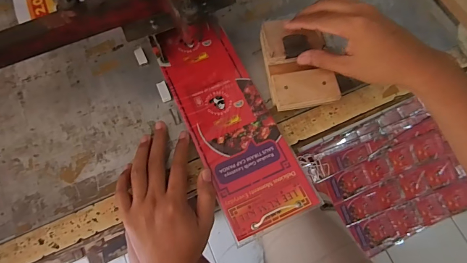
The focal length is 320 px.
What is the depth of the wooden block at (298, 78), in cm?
42.2
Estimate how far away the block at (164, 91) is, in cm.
42.6
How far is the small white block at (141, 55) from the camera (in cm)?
44.7
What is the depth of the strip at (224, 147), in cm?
41.7
